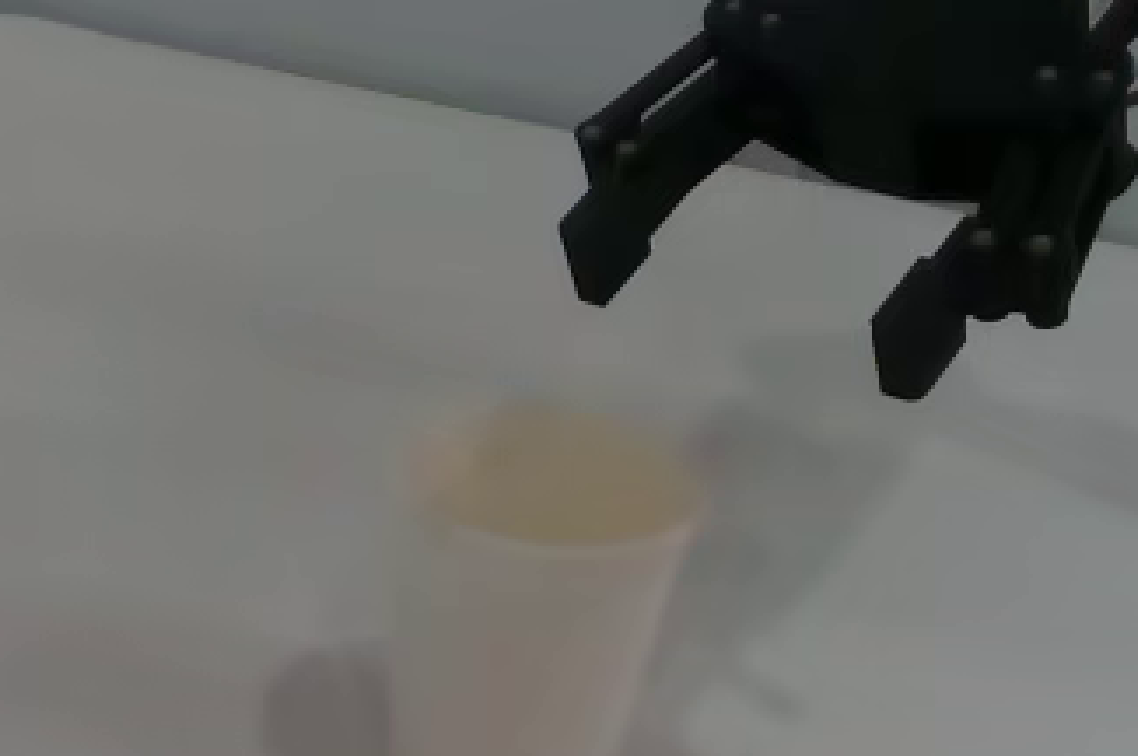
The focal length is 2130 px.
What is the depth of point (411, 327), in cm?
73.1
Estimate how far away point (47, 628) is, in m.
0.539
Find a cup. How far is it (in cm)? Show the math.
Pixel: (540, 628)
Edges: (397, 570), (648, 660)
Size in the image = √((648 - 397)² + (660 - 570)²) = 267 px
Actual size ≈ 6.1 cm
Distance = focal length × actual size / size in the image = 2130 × 6.1 / 267 = 48.7 cm
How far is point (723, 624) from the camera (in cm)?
59.1
